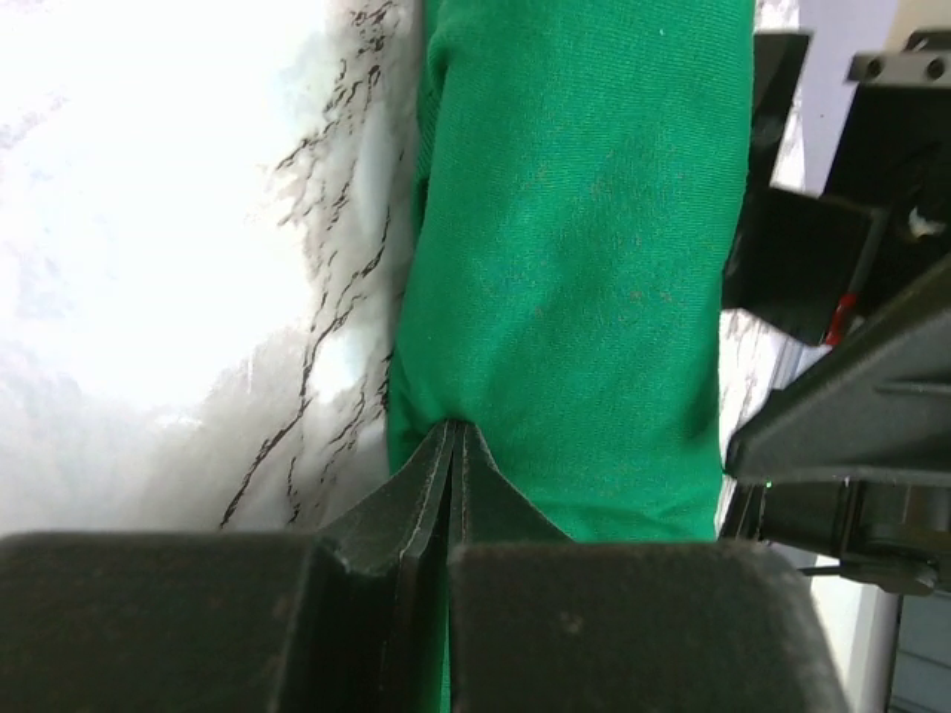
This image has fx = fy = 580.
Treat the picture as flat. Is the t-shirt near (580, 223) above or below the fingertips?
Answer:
The t-shirt near (580, 223) appears above the fingertips in the picture.
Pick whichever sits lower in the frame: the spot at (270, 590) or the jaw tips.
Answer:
In the frame, the spot at (270, 590) appears lower than the jaw tips.
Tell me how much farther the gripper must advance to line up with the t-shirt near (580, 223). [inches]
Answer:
0.8 in more.
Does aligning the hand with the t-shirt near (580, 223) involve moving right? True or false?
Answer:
True.
